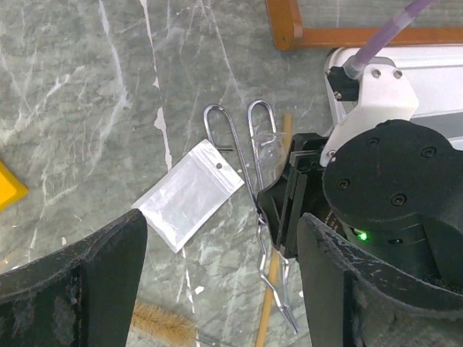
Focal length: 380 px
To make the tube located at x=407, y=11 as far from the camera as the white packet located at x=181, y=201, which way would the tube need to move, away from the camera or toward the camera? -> Away from the camera
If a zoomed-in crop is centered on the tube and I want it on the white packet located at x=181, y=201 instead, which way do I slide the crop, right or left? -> Left
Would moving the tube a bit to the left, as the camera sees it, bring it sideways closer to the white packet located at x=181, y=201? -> Yes
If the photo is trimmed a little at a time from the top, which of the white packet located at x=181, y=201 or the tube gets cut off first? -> The tube
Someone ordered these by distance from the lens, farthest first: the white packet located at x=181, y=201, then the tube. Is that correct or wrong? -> Correct
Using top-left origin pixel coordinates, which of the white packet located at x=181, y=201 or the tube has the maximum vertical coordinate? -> The white packet
